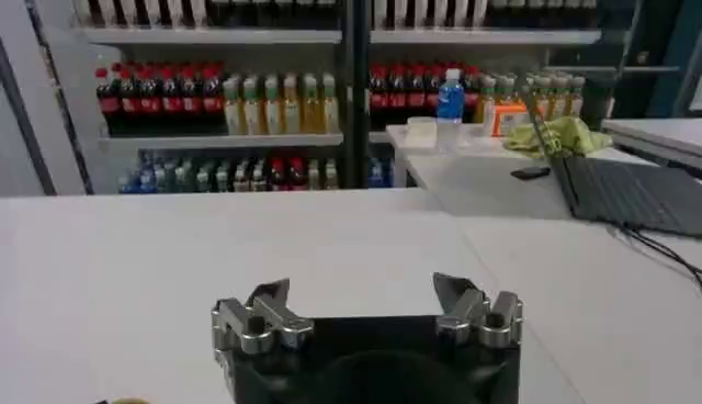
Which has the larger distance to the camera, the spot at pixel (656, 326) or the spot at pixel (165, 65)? The spot at pixel (165, 65).
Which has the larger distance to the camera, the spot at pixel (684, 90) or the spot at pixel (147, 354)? The spot at pixel (684, 90).
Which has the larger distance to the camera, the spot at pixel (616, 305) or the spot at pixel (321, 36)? The spot at pixel (321, 36).
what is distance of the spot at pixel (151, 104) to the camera 1.29 m.
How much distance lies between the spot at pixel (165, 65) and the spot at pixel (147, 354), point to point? 1.36 m.
